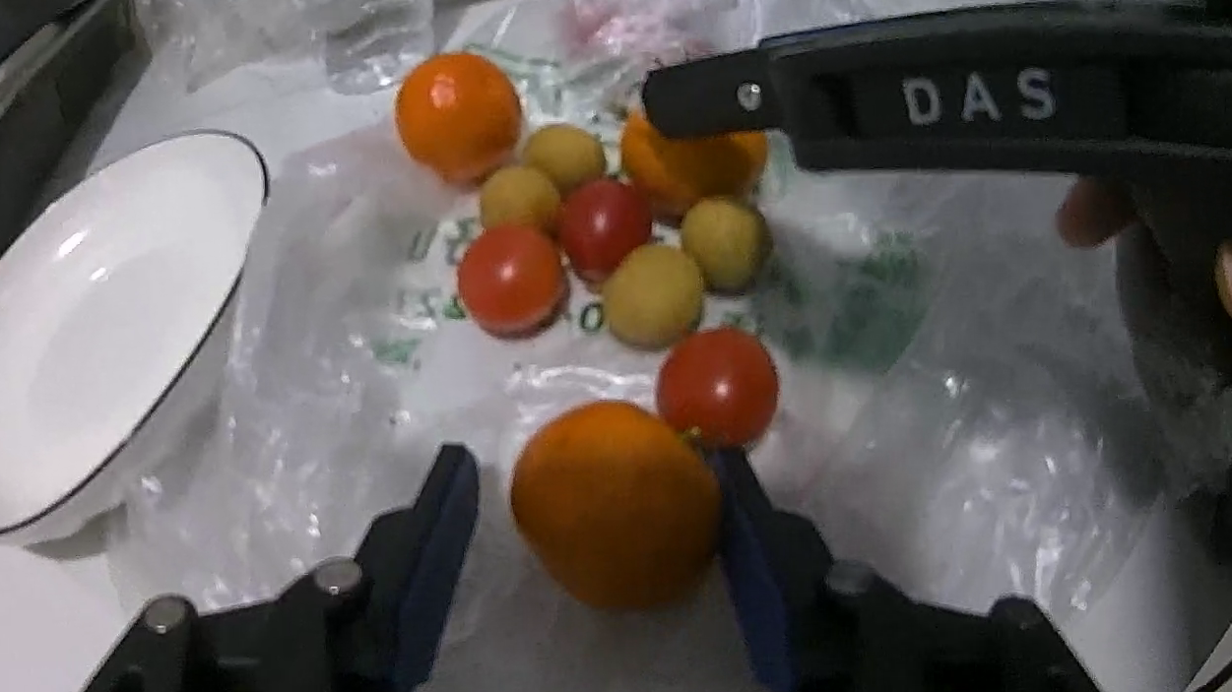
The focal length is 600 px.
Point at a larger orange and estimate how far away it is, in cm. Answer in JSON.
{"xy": [616, 505], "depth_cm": 9.1}
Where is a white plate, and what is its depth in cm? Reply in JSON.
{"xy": [86, 349], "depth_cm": 16.6}
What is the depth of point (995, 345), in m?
0.142
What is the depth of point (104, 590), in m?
0.113
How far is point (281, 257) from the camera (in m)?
0.131
